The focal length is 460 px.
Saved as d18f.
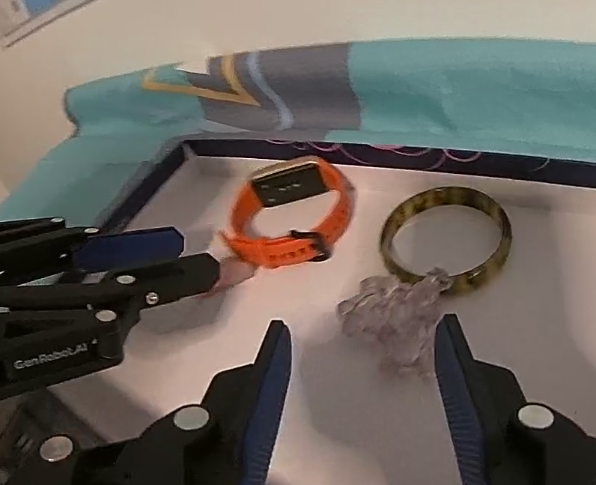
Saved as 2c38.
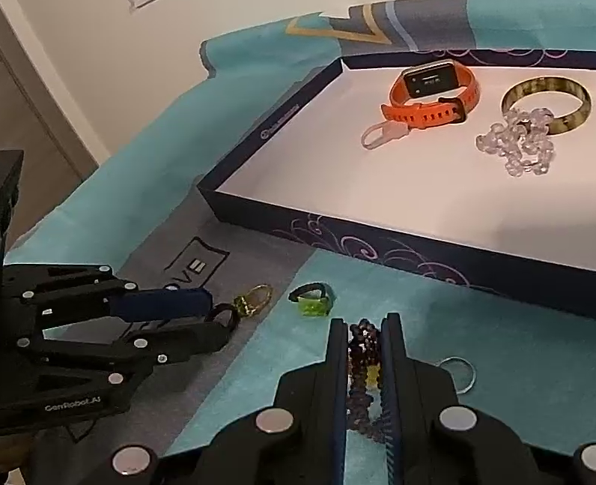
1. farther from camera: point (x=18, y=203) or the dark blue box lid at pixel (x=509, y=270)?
Point (x=18, y=203)
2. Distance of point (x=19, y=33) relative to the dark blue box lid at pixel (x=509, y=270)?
152.6 centimetres
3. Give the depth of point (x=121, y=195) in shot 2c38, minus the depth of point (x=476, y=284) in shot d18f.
27.5 centimetres
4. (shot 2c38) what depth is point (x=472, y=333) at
18.4 centimetres
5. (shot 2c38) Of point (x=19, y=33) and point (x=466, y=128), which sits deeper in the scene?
Point (x=19, y=33)
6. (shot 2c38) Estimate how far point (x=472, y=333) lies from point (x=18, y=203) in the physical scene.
149.1 centimetres
